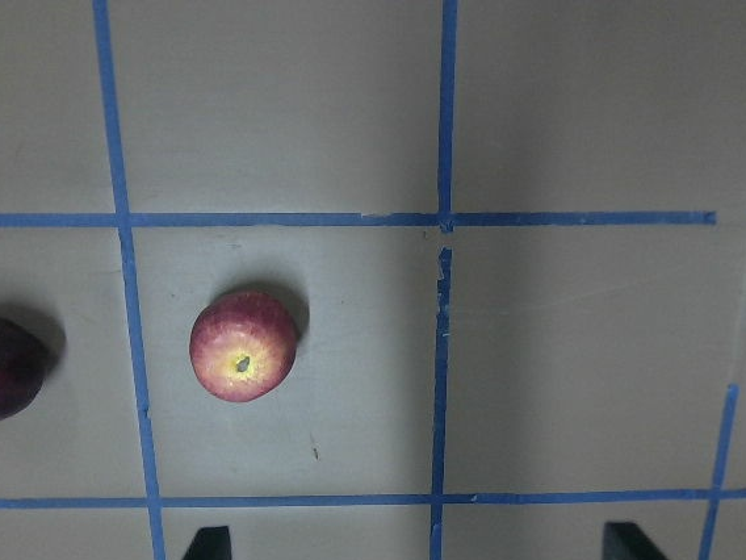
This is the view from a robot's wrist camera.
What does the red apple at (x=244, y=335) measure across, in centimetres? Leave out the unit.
7.7
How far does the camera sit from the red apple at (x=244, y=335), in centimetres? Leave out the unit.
41.2
